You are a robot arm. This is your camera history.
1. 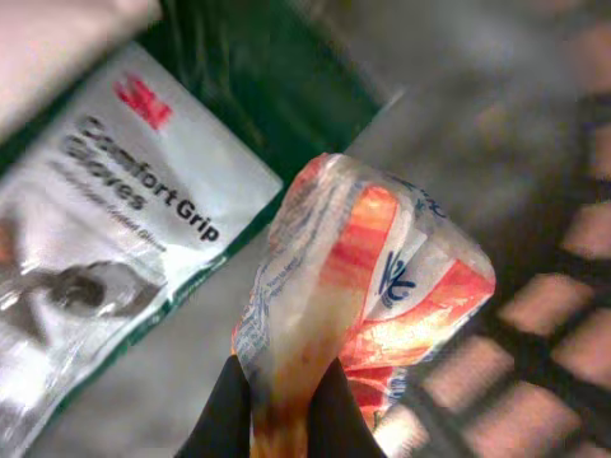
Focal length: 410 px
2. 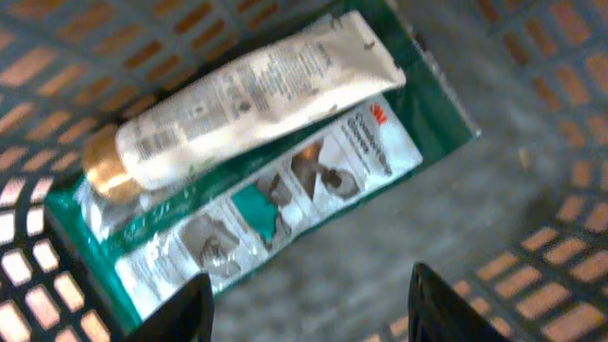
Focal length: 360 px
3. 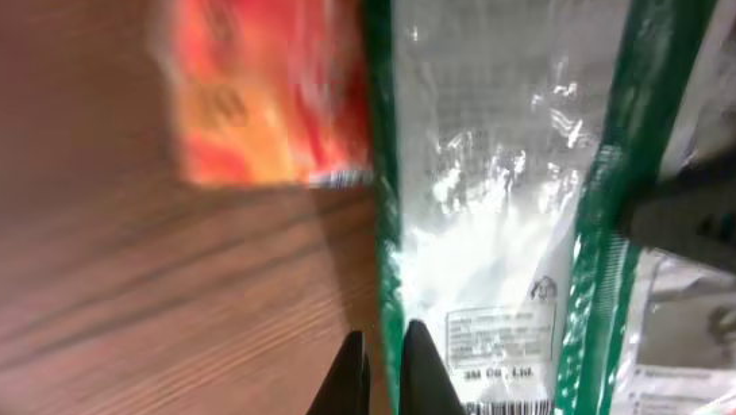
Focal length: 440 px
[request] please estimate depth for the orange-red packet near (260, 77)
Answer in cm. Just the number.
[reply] 8.3
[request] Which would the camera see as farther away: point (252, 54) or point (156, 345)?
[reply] point (156, 345)
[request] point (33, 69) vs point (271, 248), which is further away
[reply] point (271, 248)
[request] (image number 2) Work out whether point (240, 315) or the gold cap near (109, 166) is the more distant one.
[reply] point (240, 315)
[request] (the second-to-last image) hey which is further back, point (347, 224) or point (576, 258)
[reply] point (347, 224)
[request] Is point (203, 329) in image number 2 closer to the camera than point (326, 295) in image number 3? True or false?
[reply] True
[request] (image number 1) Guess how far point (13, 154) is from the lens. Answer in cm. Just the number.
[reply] 10.1
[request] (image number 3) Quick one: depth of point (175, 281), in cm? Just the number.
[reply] 11.7
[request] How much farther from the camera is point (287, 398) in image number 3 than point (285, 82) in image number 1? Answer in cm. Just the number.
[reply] 2.2
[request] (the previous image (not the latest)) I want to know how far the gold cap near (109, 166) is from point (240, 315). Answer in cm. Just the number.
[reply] 15.1
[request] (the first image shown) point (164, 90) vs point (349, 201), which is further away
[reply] point (164, 90)
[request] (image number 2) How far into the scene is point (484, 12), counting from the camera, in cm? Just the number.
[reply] 23.9
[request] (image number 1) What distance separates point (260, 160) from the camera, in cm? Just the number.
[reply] 12.7
